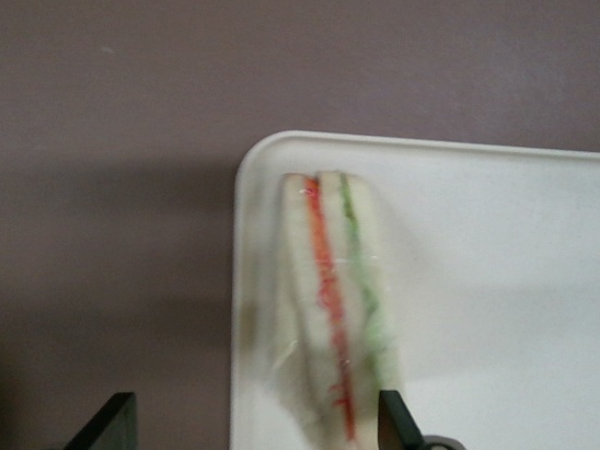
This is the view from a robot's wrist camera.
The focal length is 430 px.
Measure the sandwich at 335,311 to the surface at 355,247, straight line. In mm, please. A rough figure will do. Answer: 34 mm
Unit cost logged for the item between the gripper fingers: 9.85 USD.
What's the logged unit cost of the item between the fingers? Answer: The logged unit cost is 9.85 USD.
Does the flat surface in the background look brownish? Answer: Yes, the background surface looks brownish.
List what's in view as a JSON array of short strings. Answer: ["wrapped sandwich", "white tray", "brown surface", "gripper fingers"]
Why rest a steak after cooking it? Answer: So it keeps its juices
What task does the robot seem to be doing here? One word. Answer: Grasping
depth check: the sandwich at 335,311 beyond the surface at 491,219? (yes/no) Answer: No
